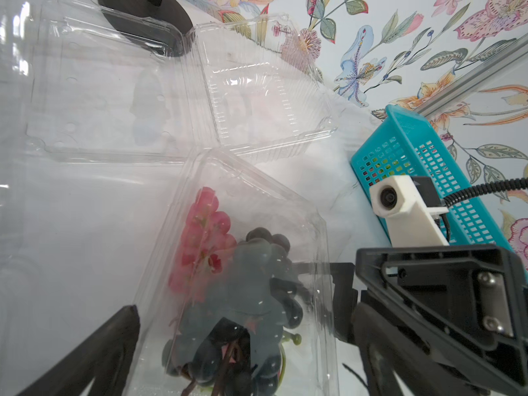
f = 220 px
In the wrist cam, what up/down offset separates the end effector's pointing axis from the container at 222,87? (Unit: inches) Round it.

3 up

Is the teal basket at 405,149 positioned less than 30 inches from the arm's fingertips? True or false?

True.

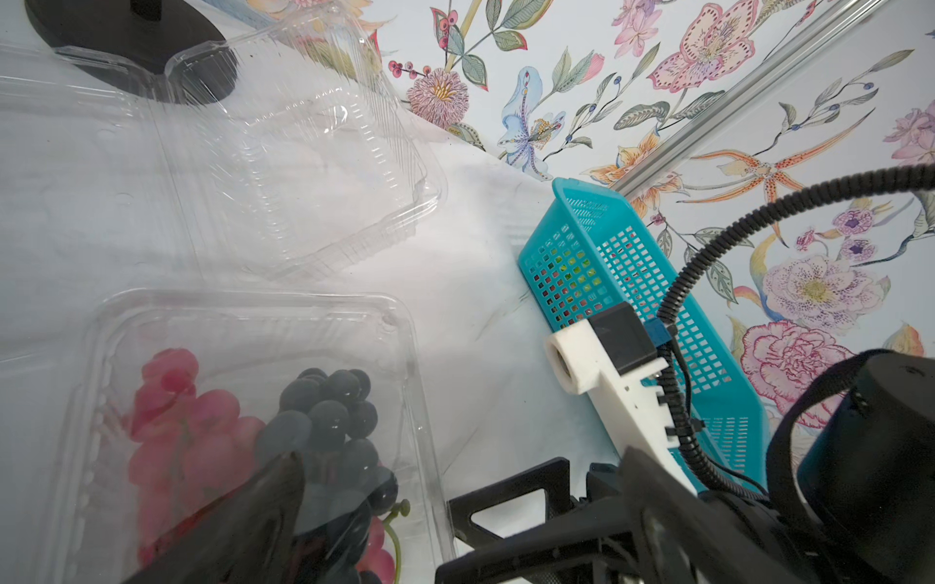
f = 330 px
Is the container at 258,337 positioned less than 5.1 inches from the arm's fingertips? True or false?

False.

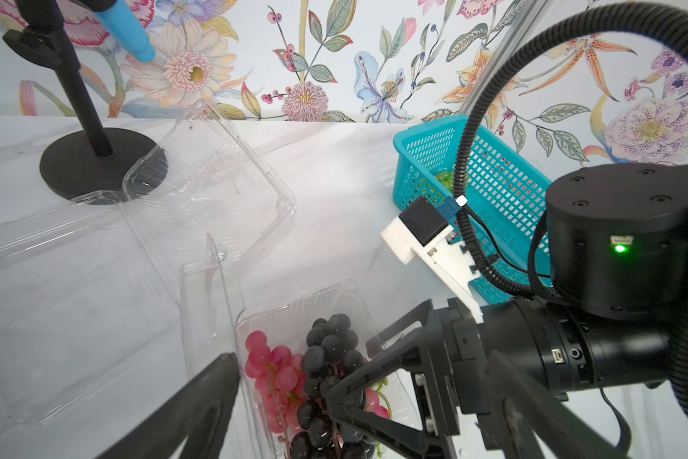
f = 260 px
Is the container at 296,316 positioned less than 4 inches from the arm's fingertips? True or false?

False.

